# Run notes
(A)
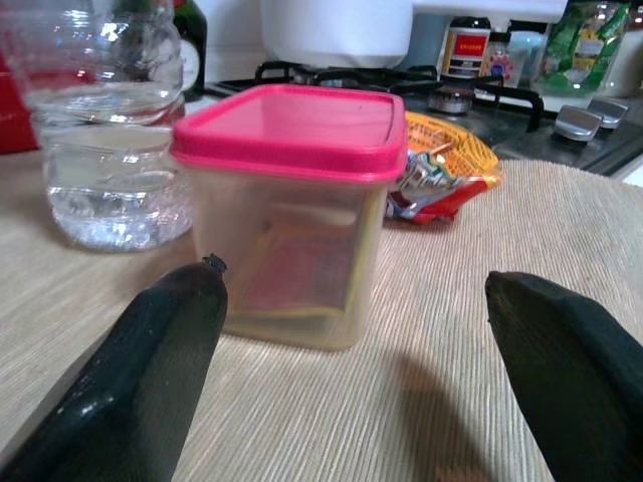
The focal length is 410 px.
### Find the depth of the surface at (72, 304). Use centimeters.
about 14.4 centimetres

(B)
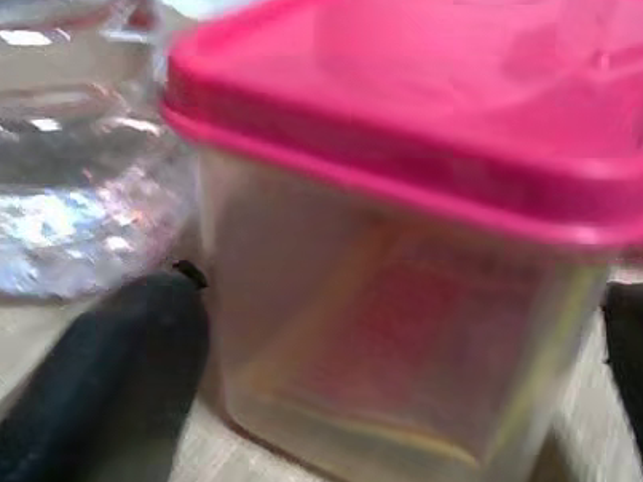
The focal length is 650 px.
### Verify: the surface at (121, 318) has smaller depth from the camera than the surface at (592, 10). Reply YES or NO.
YES

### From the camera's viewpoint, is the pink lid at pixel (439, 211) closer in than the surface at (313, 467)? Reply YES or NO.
YES

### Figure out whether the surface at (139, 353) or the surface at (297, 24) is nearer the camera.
the surface at (139, 353)

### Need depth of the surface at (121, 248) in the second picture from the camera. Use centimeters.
about 14.4 centimetres

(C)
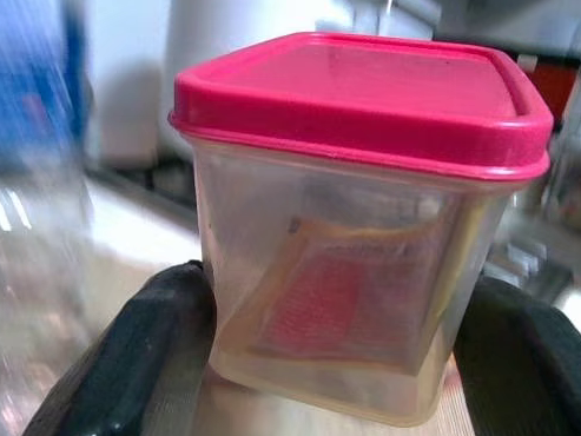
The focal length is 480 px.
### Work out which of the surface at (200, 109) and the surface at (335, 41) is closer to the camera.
the surface at (200, 109)

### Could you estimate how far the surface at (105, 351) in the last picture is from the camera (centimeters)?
about 6.4 centimetres

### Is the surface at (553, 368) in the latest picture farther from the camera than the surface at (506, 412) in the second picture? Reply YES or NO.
NO

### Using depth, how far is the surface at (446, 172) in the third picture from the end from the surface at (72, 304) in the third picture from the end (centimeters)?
about 16.6 centimetres

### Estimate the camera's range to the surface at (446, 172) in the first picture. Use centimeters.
about 19.5 centimetres

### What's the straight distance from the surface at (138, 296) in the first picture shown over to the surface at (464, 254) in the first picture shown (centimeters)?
about 15.2 centimetres

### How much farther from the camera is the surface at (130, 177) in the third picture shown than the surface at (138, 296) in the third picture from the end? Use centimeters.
43.8 centimetres

